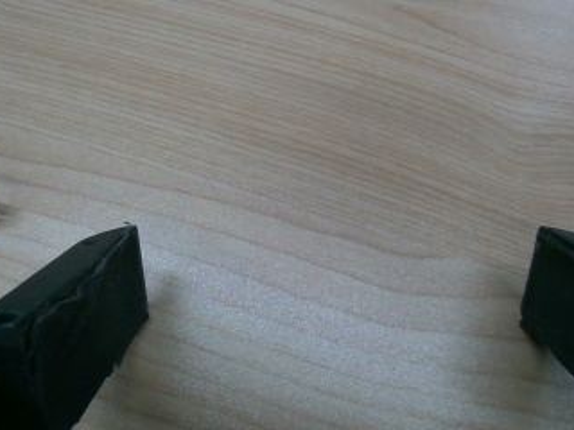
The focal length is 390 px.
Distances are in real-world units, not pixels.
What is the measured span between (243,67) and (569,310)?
0.117m

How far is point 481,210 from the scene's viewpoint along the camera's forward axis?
111 mm

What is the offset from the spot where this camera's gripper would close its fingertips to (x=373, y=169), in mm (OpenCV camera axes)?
(14, -20, 5)

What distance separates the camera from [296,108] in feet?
0.419

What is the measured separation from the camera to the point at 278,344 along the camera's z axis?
0.095 m

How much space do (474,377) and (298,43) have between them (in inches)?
4.71

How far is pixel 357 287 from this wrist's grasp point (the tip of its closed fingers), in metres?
0.018

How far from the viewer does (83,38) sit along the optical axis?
5.65 inches

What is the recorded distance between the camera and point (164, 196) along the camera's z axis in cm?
11.4

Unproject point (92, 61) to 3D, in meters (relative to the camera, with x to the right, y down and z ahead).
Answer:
(-0.068, -0.054, 0.138)

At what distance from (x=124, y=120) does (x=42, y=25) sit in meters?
0.060

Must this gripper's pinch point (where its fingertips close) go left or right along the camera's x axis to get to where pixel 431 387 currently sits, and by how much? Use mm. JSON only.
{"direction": "right", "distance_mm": 22}

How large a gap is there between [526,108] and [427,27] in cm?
4.7

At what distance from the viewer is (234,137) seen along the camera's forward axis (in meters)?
0.123

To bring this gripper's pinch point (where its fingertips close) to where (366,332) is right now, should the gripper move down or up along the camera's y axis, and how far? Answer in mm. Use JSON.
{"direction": "down", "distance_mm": 23}

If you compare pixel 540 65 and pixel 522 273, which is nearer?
pixel 522 273

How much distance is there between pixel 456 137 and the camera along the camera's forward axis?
0.402 ft

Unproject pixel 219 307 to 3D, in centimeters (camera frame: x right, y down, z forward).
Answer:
(-1.7, 2.3, 9.9)

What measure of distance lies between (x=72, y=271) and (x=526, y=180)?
0.121m

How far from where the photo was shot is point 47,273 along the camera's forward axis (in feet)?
0.211

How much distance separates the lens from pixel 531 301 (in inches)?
3.30

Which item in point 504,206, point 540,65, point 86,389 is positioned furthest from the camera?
point 540,65

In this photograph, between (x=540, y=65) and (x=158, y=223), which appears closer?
(x=158, y=223)

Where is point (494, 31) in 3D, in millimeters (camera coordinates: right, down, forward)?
(78, -69, 144)

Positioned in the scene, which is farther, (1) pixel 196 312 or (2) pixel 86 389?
(1) pixel 196 312

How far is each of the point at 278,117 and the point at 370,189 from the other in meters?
0.038

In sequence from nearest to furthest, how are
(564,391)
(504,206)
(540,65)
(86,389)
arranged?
(86,389), (564,391), (504,206), (540,65)
